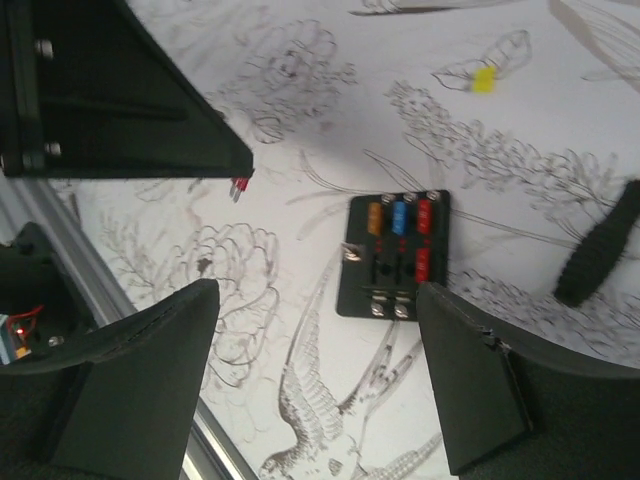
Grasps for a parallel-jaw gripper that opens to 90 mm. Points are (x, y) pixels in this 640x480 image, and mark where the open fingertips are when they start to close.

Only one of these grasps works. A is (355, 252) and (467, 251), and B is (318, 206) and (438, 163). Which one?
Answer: A

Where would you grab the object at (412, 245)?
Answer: [[378, 188], [442, 297]]

